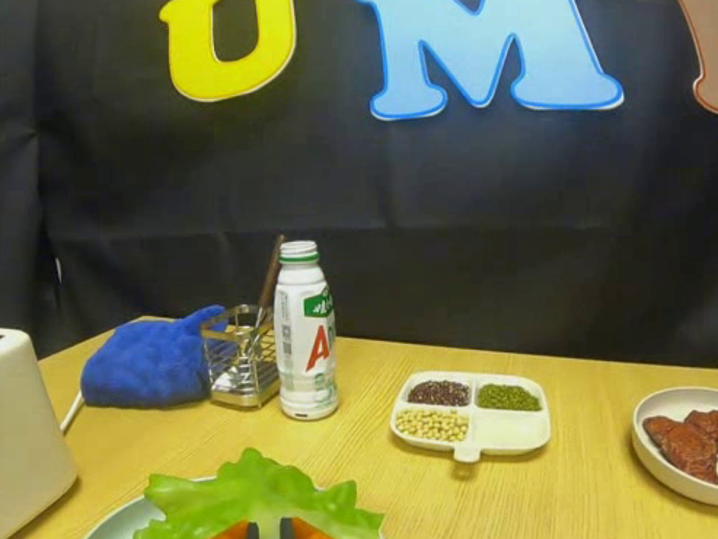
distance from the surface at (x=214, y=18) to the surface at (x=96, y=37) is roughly 13.6 inches
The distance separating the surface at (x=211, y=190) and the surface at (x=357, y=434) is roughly 21.9 inches.
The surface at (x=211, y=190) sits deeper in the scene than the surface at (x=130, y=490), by 18.3 inches.
